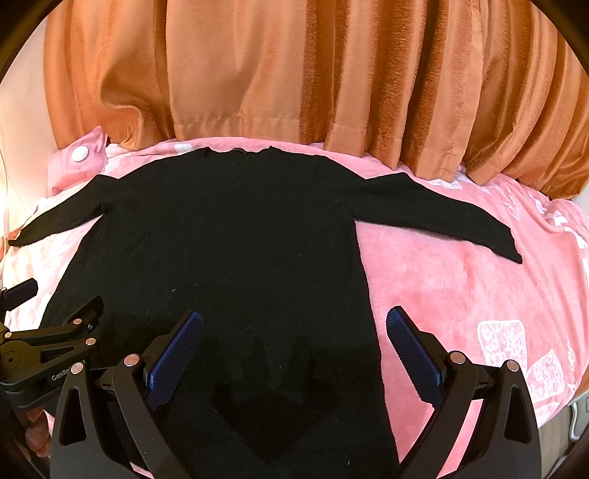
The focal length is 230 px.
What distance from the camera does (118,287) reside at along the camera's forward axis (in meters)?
0.183

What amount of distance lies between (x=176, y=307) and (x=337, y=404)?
0.519 ft

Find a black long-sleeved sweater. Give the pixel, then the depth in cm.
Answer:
(228, 236), 24.5 cm

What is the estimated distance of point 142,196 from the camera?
0.311m

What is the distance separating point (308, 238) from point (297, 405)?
6.83 inches

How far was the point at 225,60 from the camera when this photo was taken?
0.323 metres

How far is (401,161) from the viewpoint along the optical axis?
1.538ft

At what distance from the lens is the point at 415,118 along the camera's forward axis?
385 millimetres

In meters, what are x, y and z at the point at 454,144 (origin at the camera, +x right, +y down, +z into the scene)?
(0.364, -0.227, 0.372)

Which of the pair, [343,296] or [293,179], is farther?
[293,179]

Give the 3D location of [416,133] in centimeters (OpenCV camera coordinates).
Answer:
(27.4, -24.6, 39.5)

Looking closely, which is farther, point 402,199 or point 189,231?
point 402,199

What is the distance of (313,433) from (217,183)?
34.4cm

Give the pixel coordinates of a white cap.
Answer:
[79,154]

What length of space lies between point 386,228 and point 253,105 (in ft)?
1.210

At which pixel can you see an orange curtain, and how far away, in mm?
(295, 66), 349 mm

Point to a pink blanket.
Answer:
(460,294)

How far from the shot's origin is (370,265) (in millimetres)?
235

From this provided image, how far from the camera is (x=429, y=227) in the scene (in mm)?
282

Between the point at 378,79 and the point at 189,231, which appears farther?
the point at 378,79

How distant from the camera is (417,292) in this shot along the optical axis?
0.213 m
